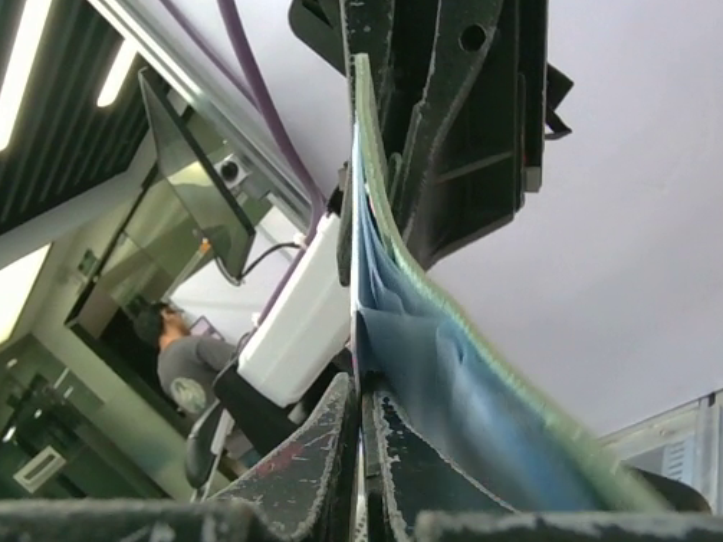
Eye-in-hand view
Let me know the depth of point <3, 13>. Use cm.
The camera is 275.3 cm from point <3, 13>.
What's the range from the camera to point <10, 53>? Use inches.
Roughly 116.0 in from the viewpoint.
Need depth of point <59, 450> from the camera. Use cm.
Roughly 508.9 cm.
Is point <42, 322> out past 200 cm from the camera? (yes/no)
yes
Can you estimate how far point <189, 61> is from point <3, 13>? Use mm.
The distance is about 2528 mm.
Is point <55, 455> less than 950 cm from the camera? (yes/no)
yes
